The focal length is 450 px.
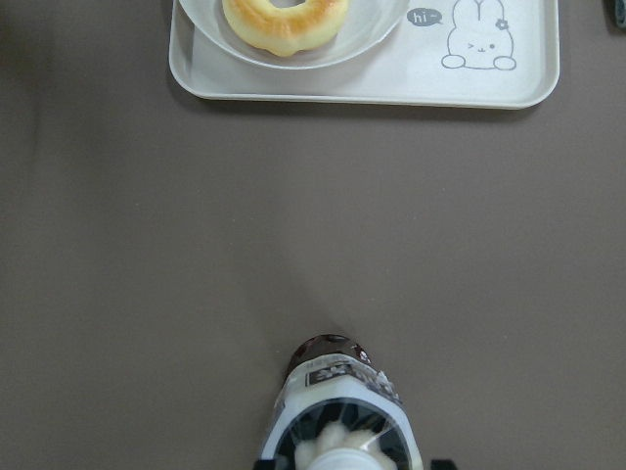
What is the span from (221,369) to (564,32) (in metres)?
0.383

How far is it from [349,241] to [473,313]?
0.109 meters

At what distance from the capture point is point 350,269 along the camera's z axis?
0.348m

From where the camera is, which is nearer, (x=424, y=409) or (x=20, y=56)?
(x=424, y=409)

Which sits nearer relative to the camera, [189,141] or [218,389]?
[218,389]

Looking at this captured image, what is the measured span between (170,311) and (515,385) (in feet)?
0.871

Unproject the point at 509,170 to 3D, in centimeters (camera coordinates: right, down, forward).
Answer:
(15.3, -4.9, 35.5)

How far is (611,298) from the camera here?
0.343 m

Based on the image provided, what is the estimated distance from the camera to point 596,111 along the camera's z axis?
360mm

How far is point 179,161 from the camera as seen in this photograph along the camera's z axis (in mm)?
359

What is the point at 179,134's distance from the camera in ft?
1.187

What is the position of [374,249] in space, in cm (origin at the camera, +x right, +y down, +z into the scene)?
(4.6, 1.2, 35.0)

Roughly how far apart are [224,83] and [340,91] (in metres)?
0.094

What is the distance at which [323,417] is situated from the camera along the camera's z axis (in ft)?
0.566

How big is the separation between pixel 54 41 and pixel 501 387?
0.449 metres

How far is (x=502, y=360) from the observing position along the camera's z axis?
339mm

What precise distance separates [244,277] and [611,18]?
36.6 cm

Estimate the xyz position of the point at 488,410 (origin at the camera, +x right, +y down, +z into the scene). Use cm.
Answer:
(12.9, 13.1, 33.4)

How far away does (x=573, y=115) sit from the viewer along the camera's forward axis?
360mm

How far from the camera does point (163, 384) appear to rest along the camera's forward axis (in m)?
0.340

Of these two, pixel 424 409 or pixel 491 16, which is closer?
pixel 424 409
